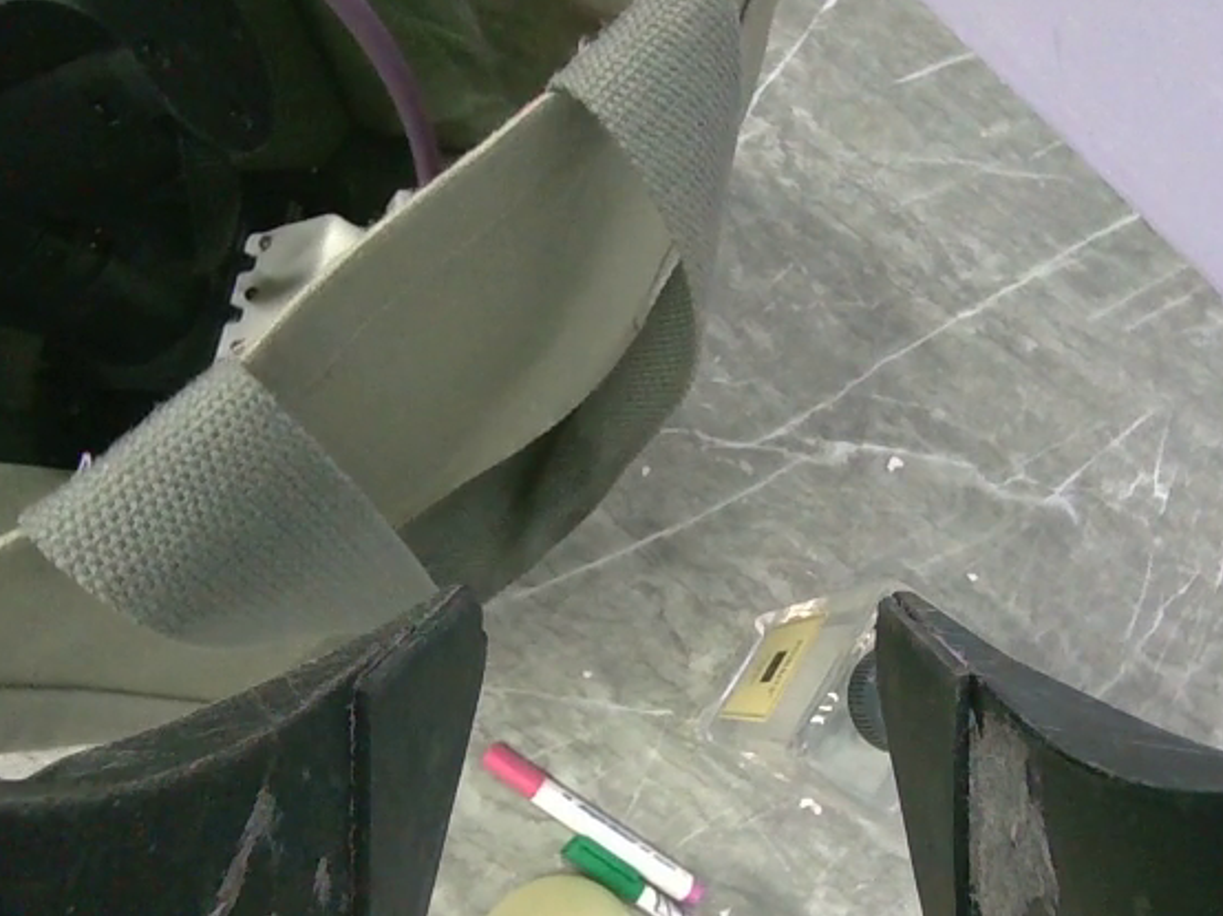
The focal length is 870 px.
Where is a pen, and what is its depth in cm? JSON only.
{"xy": [506, 764], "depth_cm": 40.8}
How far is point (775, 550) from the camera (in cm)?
46.3
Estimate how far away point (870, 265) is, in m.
0.510
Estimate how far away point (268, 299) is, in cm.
29.4
